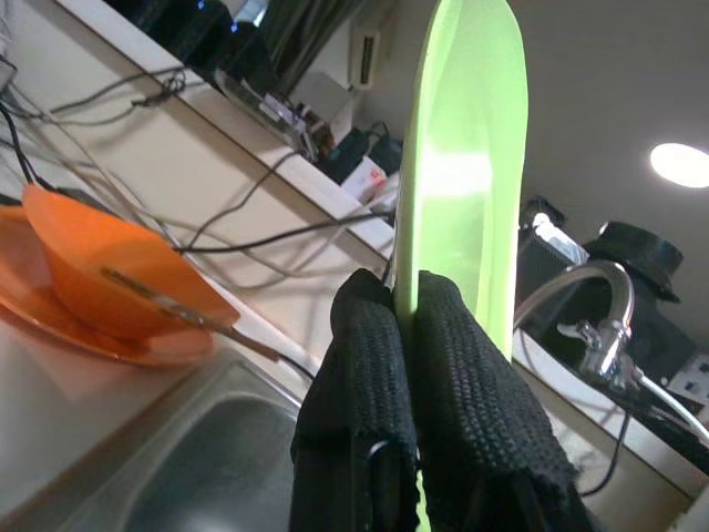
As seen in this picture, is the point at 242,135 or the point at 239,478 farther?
the point at 242,135

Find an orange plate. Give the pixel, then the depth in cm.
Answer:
(68, 331), 31.8 cm

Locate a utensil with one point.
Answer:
(191, 316)

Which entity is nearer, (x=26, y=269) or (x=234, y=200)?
(x=26, y=269)

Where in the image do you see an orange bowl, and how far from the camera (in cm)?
(105, 283), 30.8 cm

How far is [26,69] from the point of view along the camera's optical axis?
0.588m

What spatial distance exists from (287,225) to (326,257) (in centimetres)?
6.7

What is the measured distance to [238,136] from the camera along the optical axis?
58.1cm

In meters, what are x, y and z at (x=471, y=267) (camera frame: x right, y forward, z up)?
(0.052, 0.205, 0.000)

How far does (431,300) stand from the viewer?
81 mm

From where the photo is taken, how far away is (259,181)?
0.592 m

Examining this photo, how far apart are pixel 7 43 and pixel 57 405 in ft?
1.691

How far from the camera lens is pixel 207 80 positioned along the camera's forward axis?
1.881ft

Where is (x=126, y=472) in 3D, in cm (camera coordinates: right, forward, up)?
(-13.4, 25.8, -11.8)

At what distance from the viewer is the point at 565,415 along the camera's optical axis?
0.609 m

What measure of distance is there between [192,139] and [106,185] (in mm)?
125

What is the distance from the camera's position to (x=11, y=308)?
0.964ft

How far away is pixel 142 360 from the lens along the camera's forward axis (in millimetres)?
352

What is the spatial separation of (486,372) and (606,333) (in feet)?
1.128

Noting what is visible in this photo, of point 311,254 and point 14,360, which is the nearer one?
point 14,360
